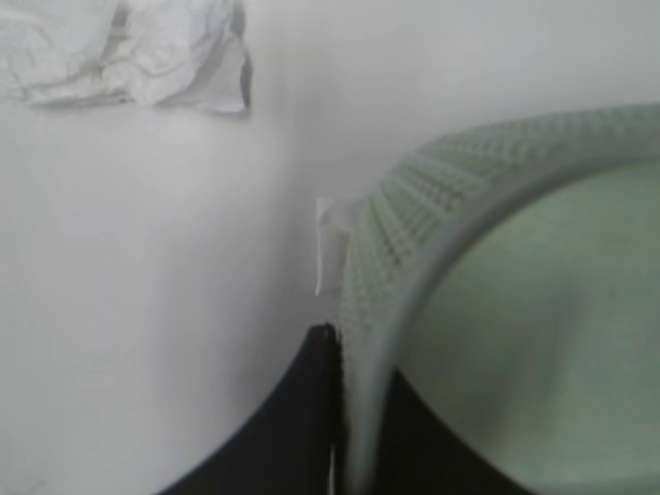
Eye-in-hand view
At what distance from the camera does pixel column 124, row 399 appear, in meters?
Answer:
Close to 0.211 m.
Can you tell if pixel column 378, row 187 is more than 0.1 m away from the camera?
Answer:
Yes.
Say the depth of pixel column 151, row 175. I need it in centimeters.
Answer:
That's 19.4 cm.
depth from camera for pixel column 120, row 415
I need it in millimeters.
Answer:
213 mm or so.
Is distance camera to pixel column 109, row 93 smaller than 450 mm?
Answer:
Yes.
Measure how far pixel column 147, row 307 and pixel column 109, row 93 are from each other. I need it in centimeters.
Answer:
Close to 8.3 cm.
